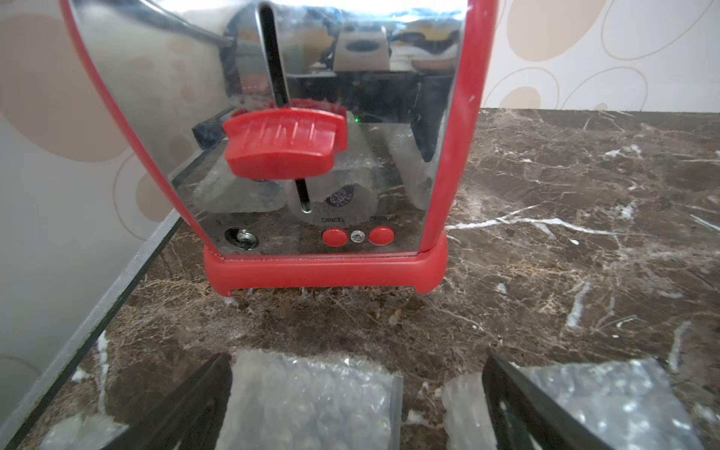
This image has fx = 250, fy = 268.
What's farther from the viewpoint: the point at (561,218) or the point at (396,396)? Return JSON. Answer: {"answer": "point at (561,218)"}
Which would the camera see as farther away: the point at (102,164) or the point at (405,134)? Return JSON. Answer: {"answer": "point at (102,164)"}
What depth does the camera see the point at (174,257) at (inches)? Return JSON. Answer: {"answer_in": 8.9}
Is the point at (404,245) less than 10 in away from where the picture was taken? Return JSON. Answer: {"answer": true}
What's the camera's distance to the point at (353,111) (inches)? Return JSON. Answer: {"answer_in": 3.9}
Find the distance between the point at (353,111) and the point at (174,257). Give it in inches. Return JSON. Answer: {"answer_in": 8.6}
